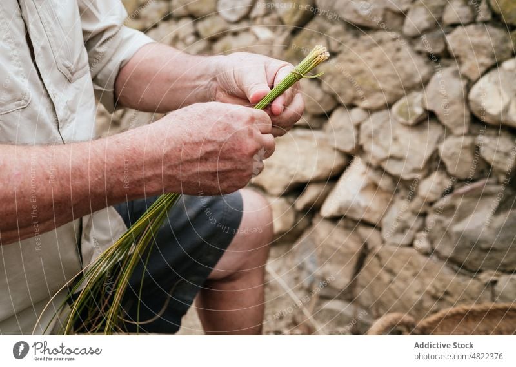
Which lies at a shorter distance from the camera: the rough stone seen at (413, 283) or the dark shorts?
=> dark shorts
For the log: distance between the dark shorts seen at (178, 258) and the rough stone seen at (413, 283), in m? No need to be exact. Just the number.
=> 0.6
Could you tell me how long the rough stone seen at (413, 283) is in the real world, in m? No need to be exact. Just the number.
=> 0.3
